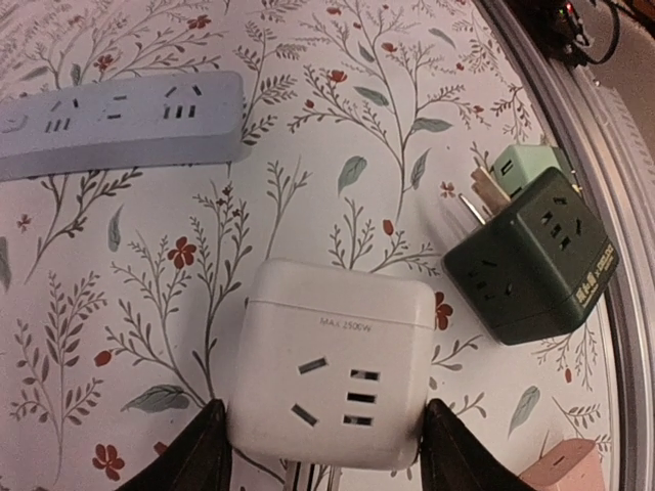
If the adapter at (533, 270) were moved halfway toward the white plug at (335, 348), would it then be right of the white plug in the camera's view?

yes

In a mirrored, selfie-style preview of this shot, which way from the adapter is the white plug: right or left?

right

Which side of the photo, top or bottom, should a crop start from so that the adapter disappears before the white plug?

top

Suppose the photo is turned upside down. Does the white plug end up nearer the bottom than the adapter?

no

